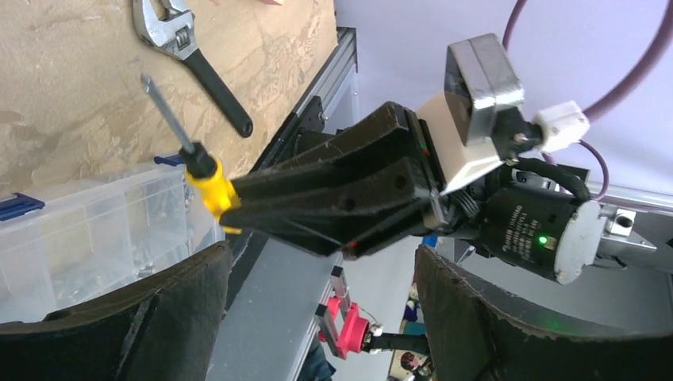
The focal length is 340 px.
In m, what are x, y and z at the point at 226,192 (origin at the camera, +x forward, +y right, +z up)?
(0.196, -0.066, 0.001)

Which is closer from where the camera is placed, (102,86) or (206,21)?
(102,86)

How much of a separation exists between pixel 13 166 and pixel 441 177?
0.818 feet

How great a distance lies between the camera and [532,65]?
1.991ft

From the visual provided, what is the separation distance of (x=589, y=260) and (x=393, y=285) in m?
1.461

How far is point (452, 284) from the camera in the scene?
97mm

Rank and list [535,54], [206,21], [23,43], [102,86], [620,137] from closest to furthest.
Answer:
[23,43] → [102,86] → [206,21] → [535,54] → [620,137]

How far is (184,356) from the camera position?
10.0 centimetres

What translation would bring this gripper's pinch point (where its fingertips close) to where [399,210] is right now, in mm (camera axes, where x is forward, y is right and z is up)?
(42, 40, 15)

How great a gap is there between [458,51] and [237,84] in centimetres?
28.1

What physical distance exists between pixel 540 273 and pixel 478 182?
0.079 m

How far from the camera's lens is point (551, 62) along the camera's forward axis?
1.939ft

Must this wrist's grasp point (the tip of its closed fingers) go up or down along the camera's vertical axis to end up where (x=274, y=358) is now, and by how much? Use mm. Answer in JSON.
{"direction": "down", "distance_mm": 294}

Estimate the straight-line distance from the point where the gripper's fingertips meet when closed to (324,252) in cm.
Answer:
9.2

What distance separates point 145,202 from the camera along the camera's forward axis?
0.828 ft

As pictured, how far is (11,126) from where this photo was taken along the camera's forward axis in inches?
7.63

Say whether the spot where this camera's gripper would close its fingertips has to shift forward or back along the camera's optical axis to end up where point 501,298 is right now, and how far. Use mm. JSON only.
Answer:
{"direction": "back", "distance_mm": 62}

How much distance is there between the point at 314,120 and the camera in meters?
0.577

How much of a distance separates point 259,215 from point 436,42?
57.2 centimetres

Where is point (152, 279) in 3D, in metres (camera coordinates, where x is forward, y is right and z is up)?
(0.097, -0.054, -0.025)

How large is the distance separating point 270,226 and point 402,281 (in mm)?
1518

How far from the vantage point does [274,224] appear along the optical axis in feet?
0.701

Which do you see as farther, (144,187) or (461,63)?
(144,187)

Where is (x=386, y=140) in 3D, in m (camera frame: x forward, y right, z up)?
(0.199, 0.026, 0.031)

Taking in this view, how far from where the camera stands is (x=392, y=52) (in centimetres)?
68.5

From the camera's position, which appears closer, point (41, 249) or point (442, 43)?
point (41, 249)

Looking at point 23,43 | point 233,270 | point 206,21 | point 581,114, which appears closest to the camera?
point 581,114
